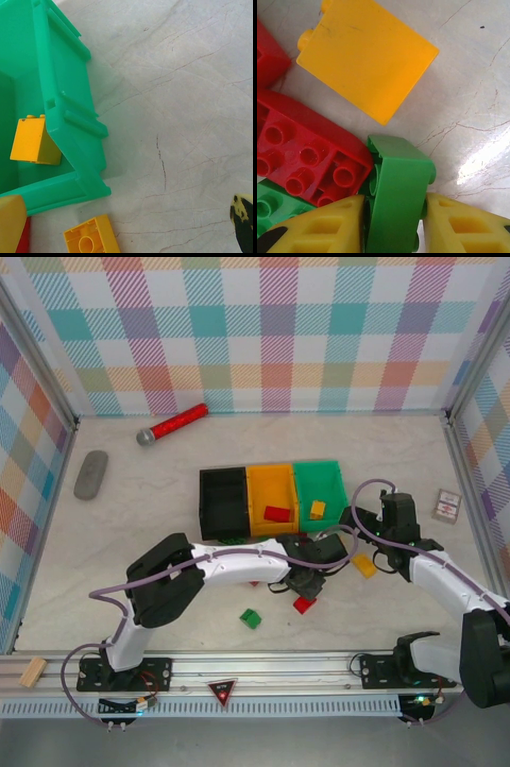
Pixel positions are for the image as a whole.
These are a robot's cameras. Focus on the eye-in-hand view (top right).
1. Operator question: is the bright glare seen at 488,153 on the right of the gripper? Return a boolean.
true
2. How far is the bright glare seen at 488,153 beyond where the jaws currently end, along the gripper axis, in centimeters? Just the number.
1.8
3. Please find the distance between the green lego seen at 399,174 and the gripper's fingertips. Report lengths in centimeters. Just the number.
2.8
